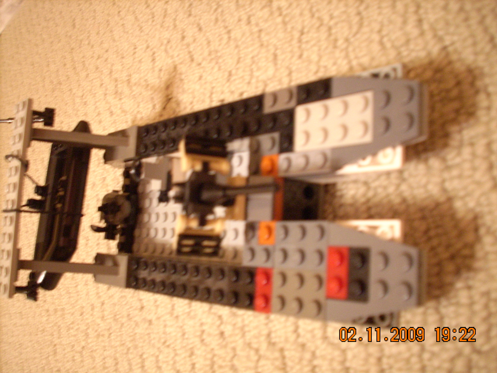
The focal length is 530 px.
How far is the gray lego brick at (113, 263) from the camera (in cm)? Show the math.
Opposite edges: (93, 274), (127, 274)
Physical size ≈ 1.7 cm
Size in the image = 127 − 93 = 34 px
Depth = focal length × physical size / size in the image = 530 × 1.7 / 34 = 26.5 cm
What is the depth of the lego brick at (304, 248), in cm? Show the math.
Opposite edges: (275, 245), (326, 245)
Physical size ≈ 1.7 cm
Size in the image = 326 − 275 = 51 px
Depth = focal length × physical size / size in the image = 530 × 1.7 / 51 = 17.7 cm
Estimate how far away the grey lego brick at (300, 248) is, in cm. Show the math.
Opposite edges: (275, 245), (326, 245)
Physical size ≈ 1.7 cm
Size in the image = 326 − 275 = 51 px
Depth = focal length × physical size / size in the image = 530 × 1.7 / 51 = 17.7 cm
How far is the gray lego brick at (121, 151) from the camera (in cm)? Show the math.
Opposite edges: (121, 130), (121, 167)
Physical size ≈ 1.9 cm
Size in the image = 167 − 130 = 37 px
Depth = focal length × physical size / size in the image = 530 × 1.9 / 37 = 27.2 cm
